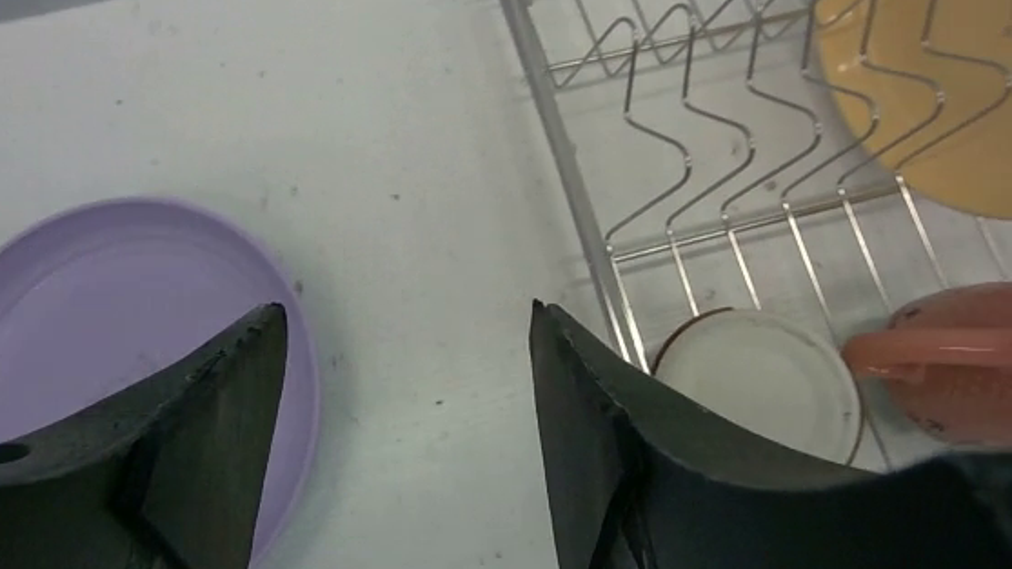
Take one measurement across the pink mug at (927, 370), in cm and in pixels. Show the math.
Physical span ≈ 5.6 cm
Opposite edges: (927, 297), (927, 429)
Span in the image = 429 − 297 = 132 px
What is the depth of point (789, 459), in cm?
7.3
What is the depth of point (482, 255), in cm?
36.8
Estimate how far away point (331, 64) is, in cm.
40.5
